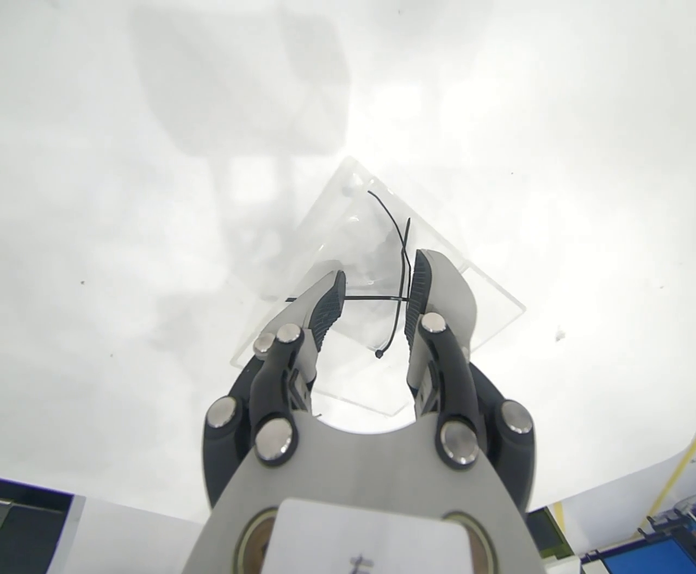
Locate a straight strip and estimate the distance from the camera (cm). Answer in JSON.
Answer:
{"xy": [364, 297], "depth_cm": 14.6}

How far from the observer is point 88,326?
0.13m

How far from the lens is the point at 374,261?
136mm

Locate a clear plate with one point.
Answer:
(483,305)

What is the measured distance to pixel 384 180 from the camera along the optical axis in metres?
0.12

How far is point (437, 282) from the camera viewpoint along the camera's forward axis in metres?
0.10

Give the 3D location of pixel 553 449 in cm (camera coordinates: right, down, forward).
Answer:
(22.8, 22.4, 29.9)

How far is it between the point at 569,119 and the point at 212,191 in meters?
0.17

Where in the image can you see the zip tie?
(401,299)

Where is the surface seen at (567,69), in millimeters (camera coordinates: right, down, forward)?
(86, -86, 105)

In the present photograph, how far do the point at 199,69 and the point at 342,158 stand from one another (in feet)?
0.19

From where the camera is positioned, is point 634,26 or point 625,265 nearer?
point 634,26

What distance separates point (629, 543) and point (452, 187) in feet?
20.47

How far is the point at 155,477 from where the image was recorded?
206mm

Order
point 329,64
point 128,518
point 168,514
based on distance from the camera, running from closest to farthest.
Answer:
point 329,64, point 168,514, point 128,518

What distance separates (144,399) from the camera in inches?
6.33

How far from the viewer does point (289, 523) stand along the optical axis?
44mm

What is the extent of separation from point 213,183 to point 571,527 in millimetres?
4801

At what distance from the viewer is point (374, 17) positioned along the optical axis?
0.09 metres

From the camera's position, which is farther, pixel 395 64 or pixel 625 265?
pixel 625 265
